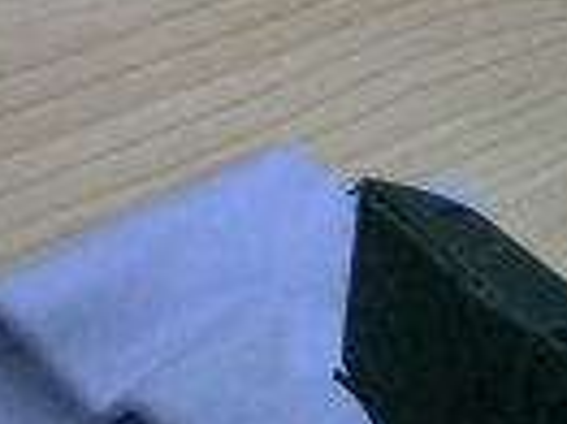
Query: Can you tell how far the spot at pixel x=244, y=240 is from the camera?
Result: 197 millimetres.
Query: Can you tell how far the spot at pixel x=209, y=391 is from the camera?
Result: 160 millimetres.
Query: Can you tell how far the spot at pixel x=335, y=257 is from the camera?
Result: 203 millimetres.
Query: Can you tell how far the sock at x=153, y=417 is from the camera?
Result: 153 millimetres.
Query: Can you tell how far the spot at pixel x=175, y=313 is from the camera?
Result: 176 millimetres.
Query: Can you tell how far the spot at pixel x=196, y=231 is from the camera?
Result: 191 millimetres.
